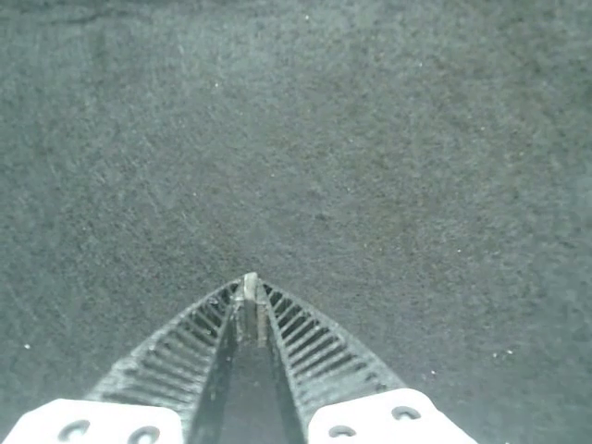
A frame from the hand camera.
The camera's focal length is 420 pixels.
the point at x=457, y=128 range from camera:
5.6 in
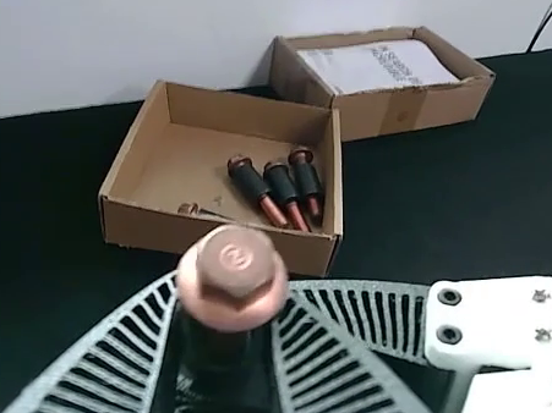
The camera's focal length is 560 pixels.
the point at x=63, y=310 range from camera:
14.5 in
